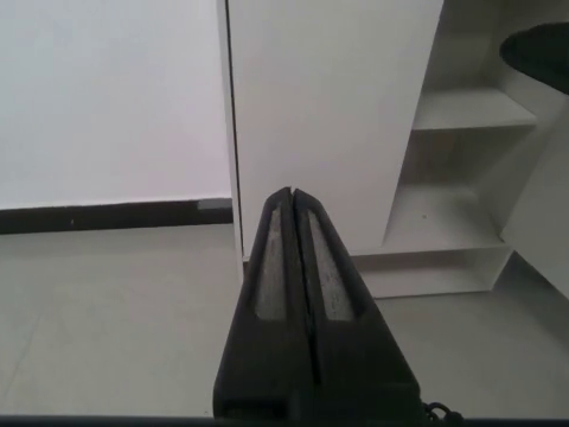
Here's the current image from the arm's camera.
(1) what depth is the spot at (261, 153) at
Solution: 49.3 cm
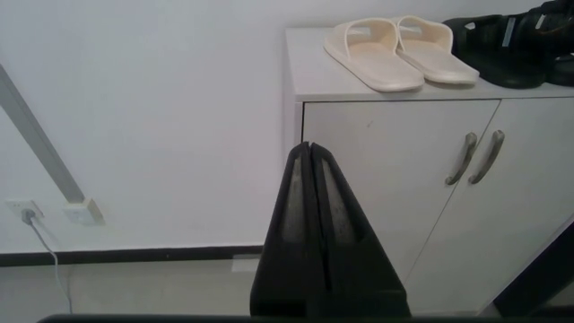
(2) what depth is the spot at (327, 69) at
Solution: 36.0 cm
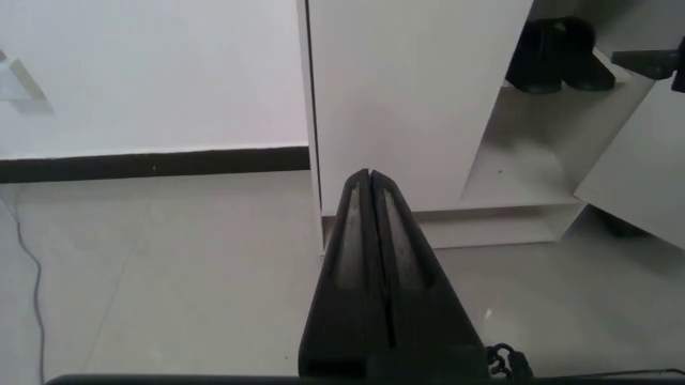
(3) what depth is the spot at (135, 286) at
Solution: 61.9 cm
